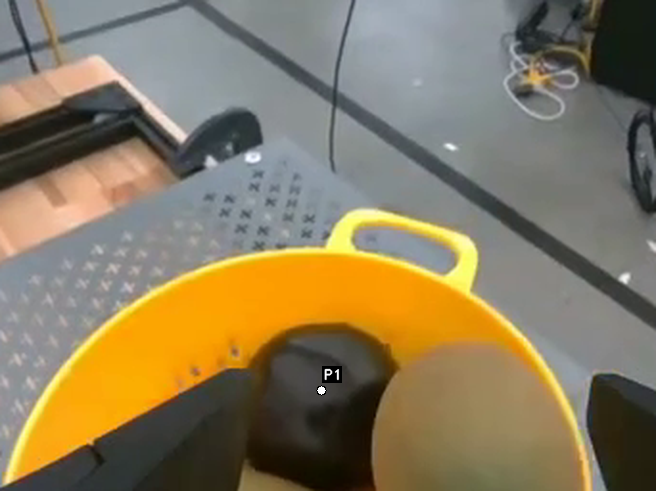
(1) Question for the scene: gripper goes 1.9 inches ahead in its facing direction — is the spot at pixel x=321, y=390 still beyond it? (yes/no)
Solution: Yes.
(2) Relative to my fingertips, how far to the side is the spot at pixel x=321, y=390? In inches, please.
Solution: Left by 1.0 inches.
